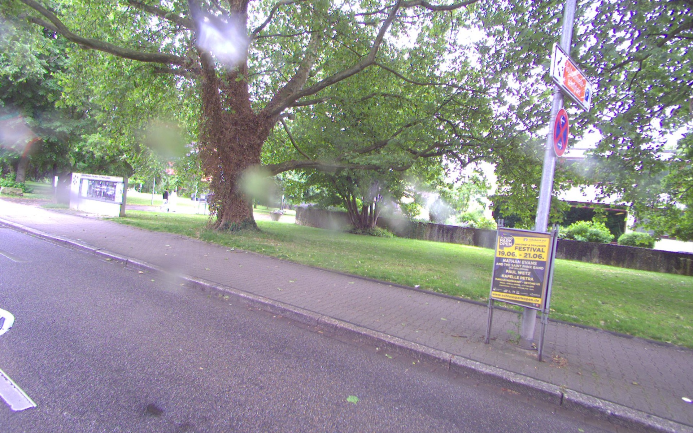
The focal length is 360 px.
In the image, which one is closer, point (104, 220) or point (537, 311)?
point (537, 311)

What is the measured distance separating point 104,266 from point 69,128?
85.6ft

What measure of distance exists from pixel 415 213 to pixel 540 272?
23696 millimetres

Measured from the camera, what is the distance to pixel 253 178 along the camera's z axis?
13.6m

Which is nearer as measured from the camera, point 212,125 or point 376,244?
point 212,125

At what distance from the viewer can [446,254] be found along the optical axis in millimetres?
15979

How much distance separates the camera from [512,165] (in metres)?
13.9

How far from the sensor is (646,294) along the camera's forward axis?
10376 mm

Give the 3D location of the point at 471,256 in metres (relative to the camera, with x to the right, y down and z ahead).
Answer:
(5.64, 1.33, 16.33)

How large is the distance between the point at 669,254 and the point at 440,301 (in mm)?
21655

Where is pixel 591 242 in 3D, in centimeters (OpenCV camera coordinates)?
(1517, 97, 2222)

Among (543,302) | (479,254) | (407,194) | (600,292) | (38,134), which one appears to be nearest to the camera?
(543,302)

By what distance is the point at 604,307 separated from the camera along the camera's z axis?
727 cm

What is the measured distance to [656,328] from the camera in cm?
602

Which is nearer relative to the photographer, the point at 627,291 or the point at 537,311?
the point at 537,311

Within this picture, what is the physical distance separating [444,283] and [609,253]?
19.5 meters

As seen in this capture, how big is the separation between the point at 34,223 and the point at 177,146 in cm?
932

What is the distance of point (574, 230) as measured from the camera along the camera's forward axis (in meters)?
23.1

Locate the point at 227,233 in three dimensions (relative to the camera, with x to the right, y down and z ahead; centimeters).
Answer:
(-450, 25, 1328)

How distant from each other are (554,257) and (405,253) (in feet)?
33.8

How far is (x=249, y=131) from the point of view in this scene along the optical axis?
13394mm

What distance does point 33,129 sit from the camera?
26.6 m

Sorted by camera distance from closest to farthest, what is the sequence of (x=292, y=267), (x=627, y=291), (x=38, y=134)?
(x=292, y=267)
(x=627, y=291)
(x=38, y=134)
